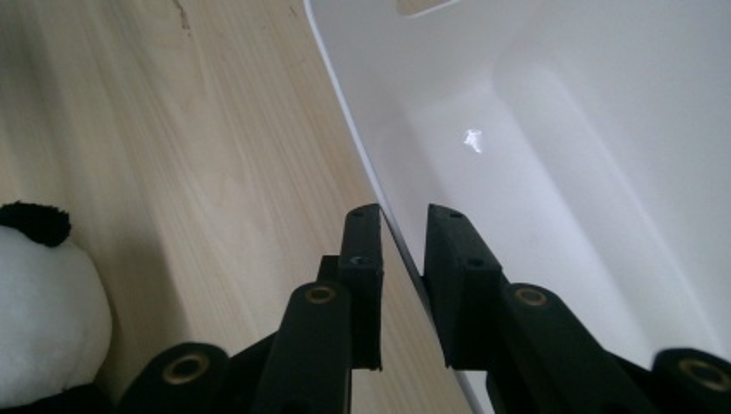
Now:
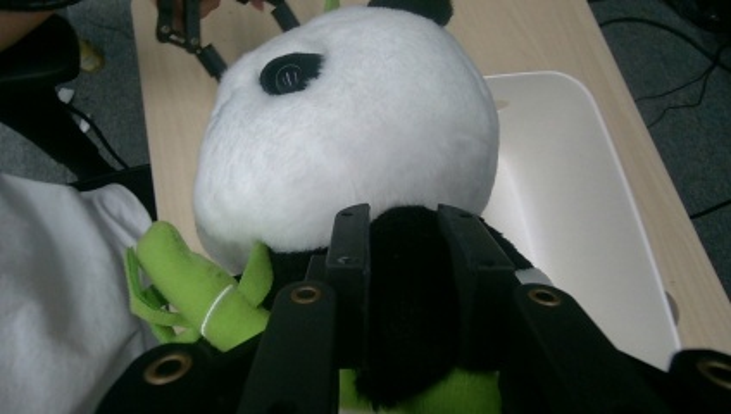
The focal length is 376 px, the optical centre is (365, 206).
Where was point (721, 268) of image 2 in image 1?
out of view
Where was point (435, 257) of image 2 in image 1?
moved
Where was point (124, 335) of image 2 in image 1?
out of view
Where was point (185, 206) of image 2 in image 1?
out of view
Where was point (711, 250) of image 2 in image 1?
out of view
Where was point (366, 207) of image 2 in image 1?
moved
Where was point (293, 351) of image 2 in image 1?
on the gripper
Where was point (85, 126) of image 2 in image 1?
out of view
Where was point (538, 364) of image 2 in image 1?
on the gripper
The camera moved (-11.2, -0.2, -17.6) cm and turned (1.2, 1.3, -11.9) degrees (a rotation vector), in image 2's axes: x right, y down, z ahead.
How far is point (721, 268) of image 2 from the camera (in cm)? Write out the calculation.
Same point in image 1: out of view, so can't triangulate
Depth by eye ≈ 118.8 cm
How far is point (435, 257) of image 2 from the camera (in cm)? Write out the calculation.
Same point in image 1: it moved, so can't triangulate
Depth by eye ≈ 9.3 cm
